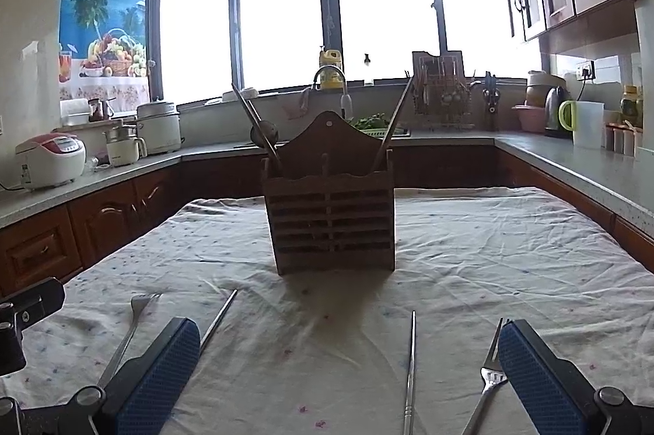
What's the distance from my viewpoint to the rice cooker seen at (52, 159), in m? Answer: about 1.011 m
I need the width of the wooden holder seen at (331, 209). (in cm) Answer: about 14.3 cm
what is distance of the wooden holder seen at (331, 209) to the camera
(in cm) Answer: about 40.0 cm
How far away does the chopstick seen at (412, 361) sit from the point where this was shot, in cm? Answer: about 25.5 cm
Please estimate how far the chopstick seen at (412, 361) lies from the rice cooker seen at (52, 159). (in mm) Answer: about 1428 mm
